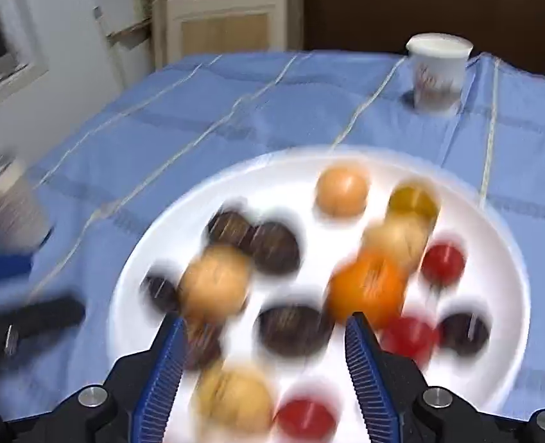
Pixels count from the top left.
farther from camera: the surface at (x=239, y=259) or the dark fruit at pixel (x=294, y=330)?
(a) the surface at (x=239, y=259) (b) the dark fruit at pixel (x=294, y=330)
(a) the surface at (x=239, y=259)
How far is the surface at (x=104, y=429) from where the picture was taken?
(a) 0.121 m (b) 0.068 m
(b) 0.068 m
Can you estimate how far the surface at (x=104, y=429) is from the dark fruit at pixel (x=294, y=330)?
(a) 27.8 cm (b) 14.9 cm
(b) 14.9 cm
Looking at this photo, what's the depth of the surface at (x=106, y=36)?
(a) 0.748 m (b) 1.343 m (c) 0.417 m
(b) 1.343 m
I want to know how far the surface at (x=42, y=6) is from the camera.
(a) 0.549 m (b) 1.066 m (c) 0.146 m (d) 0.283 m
(b) 1.066 m
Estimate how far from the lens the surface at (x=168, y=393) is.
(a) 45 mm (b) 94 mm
(b) 94 mm
